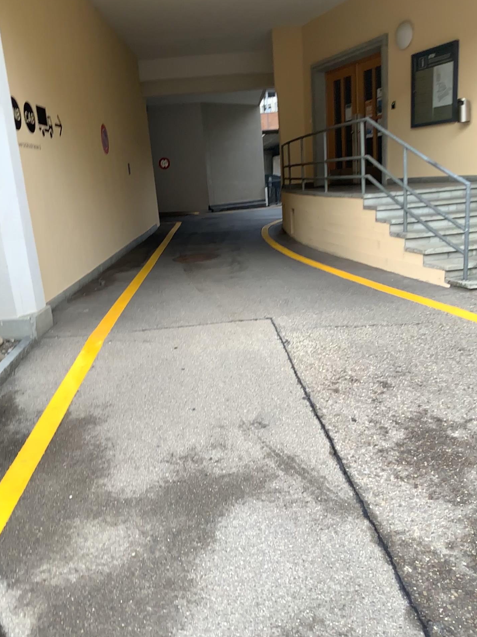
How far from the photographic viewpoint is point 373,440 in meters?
2.90

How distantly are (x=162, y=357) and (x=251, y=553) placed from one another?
7.64 ft

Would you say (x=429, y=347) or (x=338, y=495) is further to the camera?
(x=429, y=347)

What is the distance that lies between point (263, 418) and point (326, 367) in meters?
0.81

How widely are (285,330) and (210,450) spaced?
192 centimetres

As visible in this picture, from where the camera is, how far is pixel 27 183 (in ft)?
15.9

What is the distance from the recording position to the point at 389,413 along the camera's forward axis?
3.18 meters

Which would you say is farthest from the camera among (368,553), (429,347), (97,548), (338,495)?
(429,347)

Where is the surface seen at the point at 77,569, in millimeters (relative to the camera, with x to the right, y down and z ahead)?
(-659, 1024, 2198)

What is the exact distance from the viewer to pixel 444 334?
14.2ft

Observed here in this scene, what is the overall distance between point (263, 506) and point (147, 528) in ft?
1.74

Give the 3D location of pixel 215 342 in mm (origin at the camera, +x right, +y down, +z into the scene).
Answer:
(-194, 205, 4538)

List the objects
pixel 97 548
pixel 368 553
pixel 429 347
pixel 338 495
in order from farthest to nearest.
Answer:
pixel 429 347 > pixel 338 495 > pixel 97 548 > pixel 368 553

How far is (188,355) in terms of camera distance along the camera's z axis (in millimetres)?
4328

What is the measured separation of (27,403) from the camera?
3.70 meters

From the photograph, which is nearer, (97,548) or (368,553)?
(368,553)

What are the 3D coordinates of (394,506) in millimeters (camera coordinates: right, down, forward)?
(687, 827, 2369)

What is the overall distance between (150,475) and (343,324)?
8.14 ft

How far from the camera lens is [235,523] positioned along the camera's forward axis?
7.76ft

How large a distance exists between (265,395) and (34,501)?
5.07ft

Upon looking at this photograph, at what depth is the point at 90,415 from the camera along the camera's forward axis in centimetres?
349

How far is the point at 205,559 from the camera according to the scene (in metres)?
2.18
